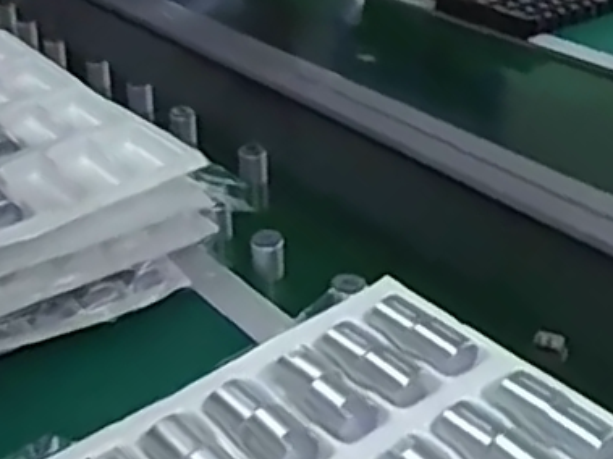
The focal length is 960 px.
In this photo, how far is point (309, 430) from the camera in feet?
1.847

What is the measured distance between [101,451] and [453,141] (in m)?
0.843

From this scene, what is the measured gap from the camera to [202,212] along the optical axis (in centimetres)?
83.7

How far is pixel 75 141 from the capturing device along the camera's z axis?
0.836 meters

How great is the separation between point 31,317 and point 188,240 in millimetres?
145

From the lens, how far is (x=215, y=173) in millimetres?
848

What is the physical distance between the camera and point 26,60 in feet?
3.260

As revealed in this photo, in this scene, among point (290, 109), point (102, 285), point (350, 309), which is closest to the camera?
point (350, 309)

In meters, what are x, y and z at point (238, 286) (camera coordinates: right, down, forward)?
(-0.061, 0.051, 0.887)

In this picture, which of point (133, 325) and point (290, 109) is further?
point (290, 109)

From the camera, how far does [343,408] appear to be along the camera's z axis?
570 mm

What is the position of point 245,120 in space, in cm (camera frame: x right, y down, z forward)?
(-11.5, -20.6, 179.5)

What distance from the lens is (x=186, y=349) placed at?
2.845 ft

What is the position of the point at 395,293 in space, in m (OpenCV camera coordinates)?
(0.061, 0.043, 0.656)

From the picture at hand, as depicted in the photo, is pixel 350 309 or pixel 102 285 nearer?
pixel 350 309

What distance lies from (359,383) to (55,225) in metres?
0.282

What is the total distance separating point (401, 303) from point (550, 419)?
130 mm

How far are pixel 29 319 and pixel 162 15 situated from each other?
1507 mm

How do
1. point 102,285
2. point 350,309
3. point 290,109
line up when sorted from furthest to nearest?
point 290,109 > point 102,285 > point 350,309

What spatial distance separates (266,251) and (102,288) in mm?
152

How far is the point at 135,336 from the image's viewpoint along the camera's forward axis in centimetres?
83.6

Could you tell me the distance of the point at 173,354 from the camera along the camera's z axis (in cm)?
86.2

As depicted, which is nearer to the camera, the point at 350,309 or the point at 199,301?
the point at 350,309
